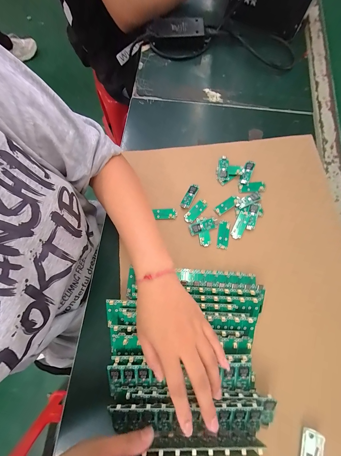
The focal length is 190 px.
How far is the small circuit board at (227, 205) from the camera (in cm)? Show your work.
Edge pixels: (215, 212), (238, 197)
Actual size ≈ 5.0 cm
Size in the image = √((238 − 215)² + (212 − 197)²) = 27 px
Depth = focal length × actual size / size in the image = 190 × 5.0 / 27 = 35.2 cm
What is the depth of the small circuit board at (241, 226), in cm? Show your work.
Edge pixels: (246, 211), (234, 239)
Actual size ≈ 5.3 cm
Size in the image = √((246 − 234)² + (239 − 211)²) = 30 px
Depth = focal length × actual size / size in the image = 190 × 5.3 / 30 = 33.6 cm
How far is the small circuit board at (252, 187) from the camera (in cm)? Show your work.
Edge pixels: (238, 188), (265, 186)
Actual size ≈ 5.0 cm
Size in the image = √((265 − 238)² + (188 − 186)²) = 27 px
Depth = focal length × actual size / size in the image = 190 × 5.0 / 27 = 35.2 cm
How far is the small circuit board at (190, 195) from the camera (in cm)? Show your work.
Edge pixels: (196, 184), (182, 208)
Actual size ≈ 5.0 cm
Size in the image = √((196 − 182)² + (208 − 184)²) = 28 px
Depth = focal length × actual size / size in the image = 190 × 5.0 / 28 = 33.9 cm
